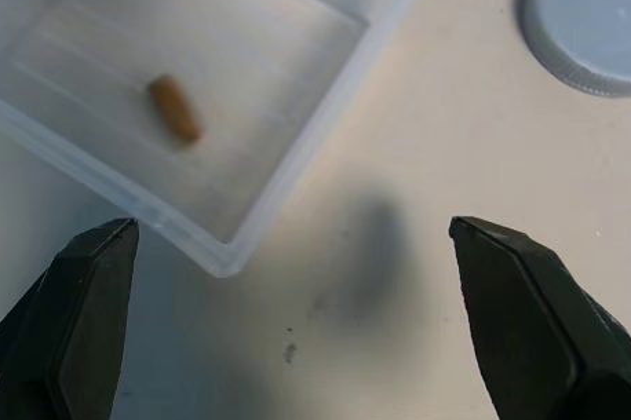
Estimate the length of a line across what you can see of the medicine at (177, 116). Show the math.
True span ≈ 2.3 cm
Opposite edges: (158, 78), (191, 144)
Span in the image = √((191 − 158)² + (144 − 78)²) = 74 px
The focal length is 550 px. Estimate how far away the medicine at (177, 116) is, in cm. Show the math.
Distance from the camera = focal length × true span / span in the image = 550 × 2.3 / 74 = 17.1 cm
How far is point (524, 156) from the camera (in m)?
0.164
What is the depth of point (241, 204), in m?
0.161
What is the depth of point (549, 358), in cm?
8.4
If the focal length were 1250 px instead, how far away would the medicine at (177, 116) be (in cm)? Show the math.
Distance from the camera = focal length × true span / span in the image = 1250 × 2.3 / 74 = 38.9 cm
